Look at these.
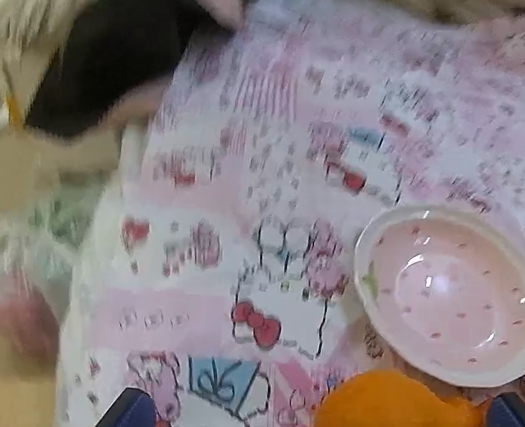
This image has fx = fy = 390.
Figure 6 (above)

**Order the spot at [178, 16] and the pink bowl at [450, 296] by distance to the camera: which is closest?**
pink bowl at [450, 296]

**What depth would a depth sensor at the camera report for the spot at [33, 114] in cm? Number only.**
47.4

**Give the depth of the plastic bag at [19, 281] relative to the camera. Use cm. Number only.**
61.1

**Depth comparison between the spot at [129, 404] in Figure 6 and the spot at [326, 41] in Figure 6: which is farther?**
spot at [326, 41] in Figure 6

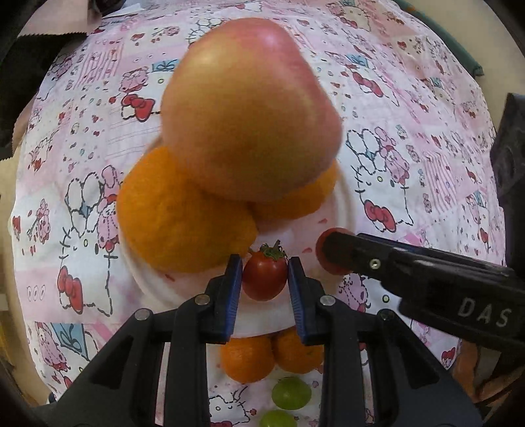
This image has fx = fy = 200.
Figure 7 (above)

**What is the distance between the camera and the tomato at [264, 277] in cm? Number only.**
11.2

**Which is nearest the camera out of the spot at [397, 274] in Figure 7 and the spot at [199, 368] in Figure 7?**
spot at [199, 368] in Figure 7

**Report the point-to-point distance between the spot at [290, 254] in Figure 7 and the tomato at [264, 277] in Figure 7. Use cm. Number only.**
6.1

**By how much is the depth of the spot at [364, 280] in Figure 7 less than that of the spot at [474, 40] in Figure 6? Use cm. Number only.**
60.7

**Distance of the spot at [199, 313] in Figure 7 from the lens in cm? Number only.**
6.9

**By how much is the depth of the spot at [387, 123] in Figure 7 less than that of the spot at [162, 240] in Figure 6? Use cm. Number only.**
11.4

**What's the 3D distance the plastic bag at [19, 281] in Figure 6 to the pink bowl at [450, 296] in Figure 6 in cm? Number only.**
68.7

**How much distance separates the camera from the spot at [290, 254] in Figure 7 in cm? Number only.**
16.8

